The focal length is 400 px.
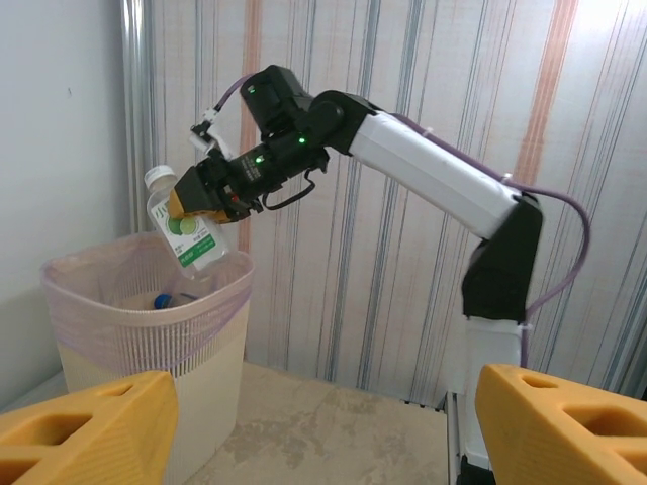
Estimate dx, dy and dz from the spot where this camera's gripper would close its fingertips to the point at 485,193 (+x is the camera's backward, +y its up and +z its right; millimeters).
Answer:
(-297, 80, 165)

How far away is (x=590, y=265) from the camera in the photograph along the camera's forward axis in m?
0.68

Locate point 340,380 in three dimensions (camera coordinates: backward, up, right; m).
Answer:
(-0.887, -0.316, 0.047)

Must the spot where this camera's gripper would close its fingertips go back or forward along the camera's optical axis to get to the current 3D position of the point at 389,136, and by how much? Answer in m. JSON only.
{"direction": "forward", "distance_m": 0.316}

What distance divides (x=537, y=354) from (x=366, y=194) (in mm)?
448

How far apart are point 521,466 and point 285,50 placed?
77.3cm

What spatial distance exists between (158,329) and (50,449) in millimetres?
417

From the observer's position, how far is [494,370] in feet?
0.28

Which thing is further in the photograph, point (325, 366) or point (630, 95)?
point (325, 366)

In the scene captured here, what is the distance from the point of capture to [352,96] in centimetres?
43.0

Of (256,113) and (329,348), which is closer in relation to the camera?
(256,113)

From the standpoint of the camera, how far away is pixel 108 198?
886 millimetres

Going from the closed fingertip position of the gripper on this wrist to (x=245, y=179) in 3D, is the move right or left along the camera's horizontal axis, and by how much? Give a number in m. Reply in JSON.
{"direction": "left", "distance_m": 0.090}

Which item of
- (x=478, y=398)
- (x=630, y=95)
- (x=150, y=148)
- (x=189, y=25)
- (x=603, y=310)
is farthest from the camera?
(x=150, y=148)

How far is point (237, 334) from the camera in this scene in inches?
22.20

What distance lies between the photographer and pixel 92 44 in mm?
770

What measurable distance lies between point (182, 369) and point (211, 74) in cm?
57.5

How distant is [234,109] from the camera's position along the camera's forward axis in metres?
0.79

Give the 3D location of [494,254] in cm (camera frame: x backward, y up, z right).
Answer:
(-39.3, -1.4, 17.6)

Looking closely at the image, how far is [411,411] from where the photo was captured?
0.75m

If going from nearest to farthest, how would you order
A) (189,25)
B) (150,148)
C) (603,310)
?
(603,310), (189,25), (150,148)

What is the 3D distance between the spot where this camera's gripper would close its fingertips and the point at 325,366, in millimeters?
832

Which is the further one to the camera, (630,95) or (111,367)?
(630,95)

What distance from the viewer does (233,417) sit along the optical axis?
64.5 cm

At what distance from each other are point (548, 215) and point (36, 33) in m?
0.94

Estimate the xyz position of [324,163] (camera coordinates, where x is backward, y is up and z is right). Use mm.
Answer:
(-491, 95, 6)

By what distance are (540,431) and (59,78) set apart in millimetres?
896
